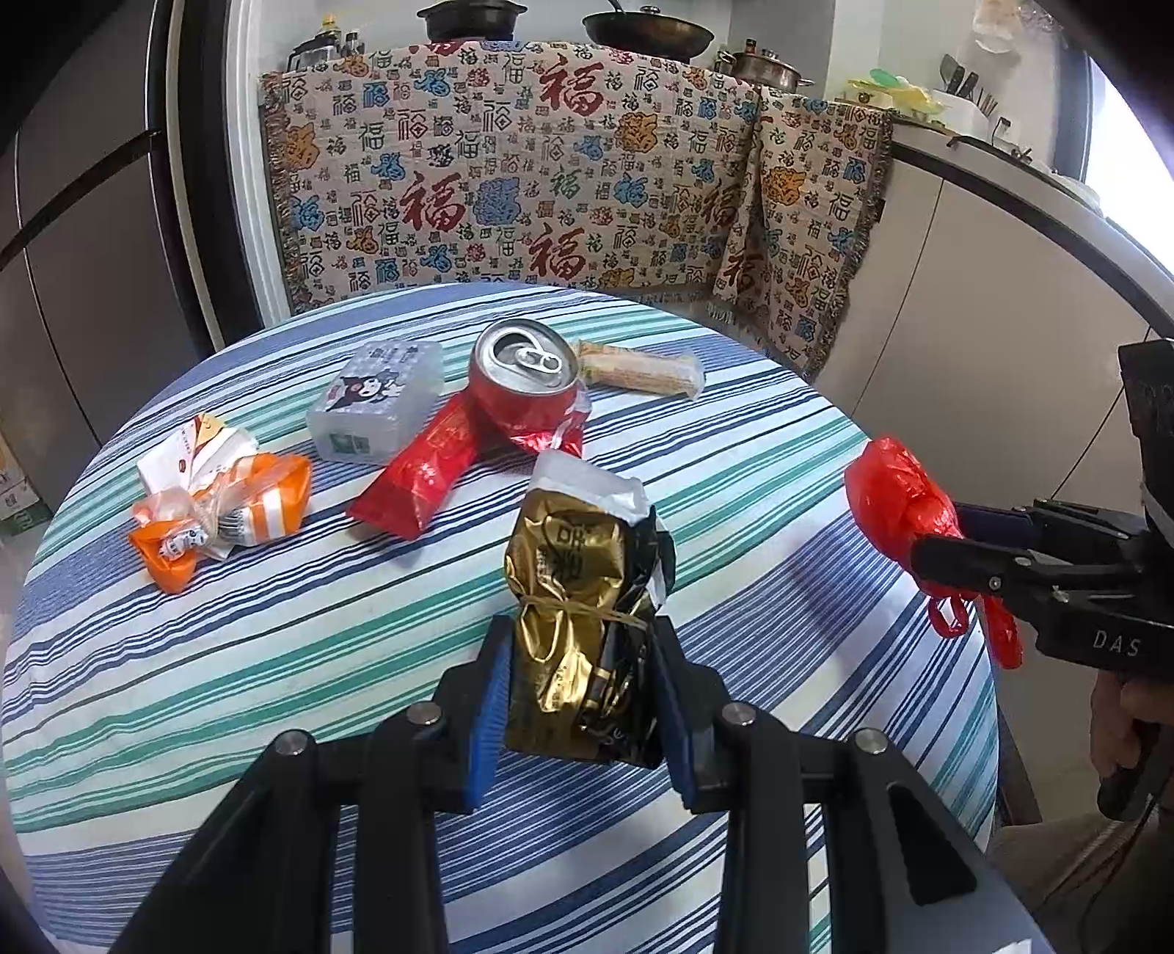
1. After rotating the picture a whole turn, is the red snack packet at (894, 501) on the left or right of the gold wrapper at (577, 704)?
right
2. Reading the photo row by row from the top, which of the gold wrapper or the red snack packet at (894, 501) would you reach first?
the red snack packet
3. Approaching the gold wrapper to sweep it over to the red snack packet at (894, 501): come at it from the left or right, in camera terms?
left
4. In a NumPy image array indexed as img[row, col] with row 0 at the top, is the row index of the gold wrapper larger than that of the red snack packet at (894, 501)?
yes
